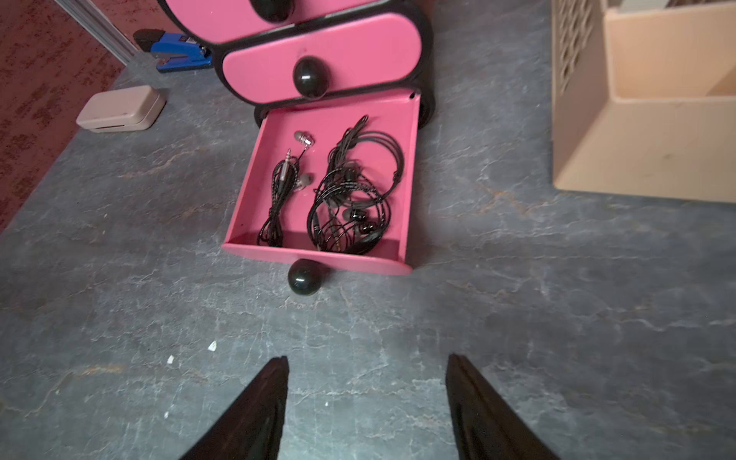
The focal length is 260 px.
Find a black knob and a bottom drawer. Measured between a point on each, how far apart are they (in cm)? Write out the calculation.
Black knob: pixel (310, 69), depth ≈ 20.7 cm
Bottom drawer: pixel (323, 119), depth ≈ 30.8 cm
Gap across the image ≈ 0.6 cm
Depth gap = 30.8 − 20.7 = 10.1 cm
Distance = √(gap across the image² + depth gap²) = √(0.6² + 10.1²) = 10.1 cm
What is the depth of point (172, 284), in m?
0.29
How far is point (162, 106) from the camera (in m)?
0.45
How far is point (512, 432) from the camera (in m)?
0.06
